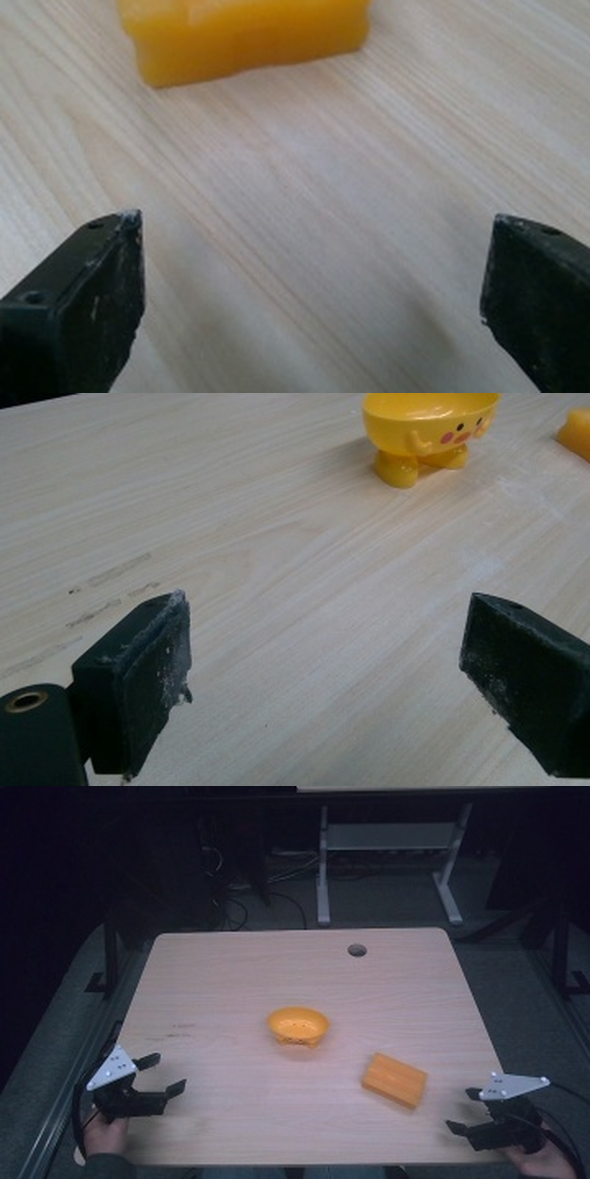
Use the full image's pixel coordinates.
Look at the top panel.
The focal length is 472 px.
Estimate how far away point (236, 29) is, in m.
0.124
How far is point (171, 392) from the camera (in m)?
0.111
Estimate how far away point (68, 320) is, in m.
0.064
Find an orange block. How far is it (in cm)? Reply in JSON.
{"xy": [247, 3], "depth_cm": 11.8}
